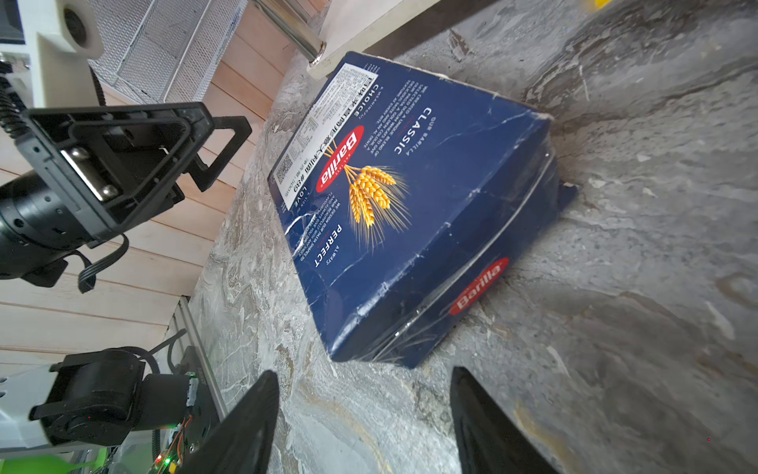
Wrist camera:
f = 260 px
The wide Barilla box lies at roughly 13 cm from the camera.
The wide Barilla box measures 14 cm across.
